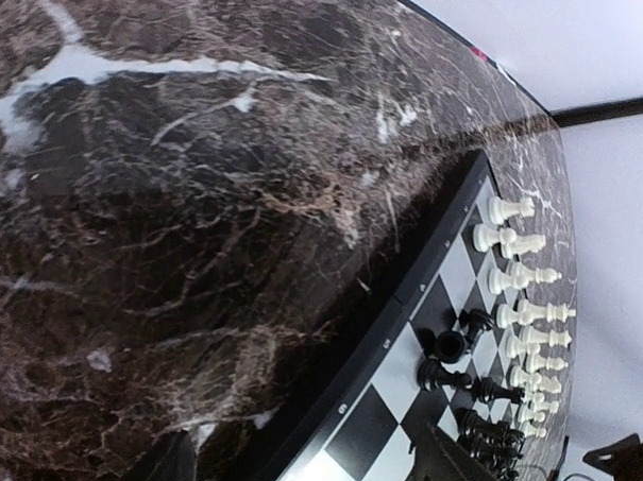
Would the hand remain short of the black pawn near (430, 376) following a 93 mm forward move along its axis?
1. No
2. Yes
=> 1
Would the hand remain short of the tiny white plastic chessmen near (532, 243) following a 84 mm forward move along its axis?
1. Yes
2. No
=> 1
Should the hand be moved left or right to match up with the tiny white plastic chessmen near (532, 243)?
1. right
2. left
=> 1
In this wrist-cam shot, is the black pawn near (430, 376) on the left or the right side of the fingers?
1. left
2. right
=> 2
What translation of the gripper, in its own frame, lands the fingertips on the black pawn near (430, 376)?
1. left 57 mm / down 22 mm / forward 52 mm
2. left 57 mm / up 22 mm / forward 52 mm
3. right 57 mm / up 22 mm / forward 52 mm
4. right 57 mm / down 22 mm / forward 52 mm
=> 4
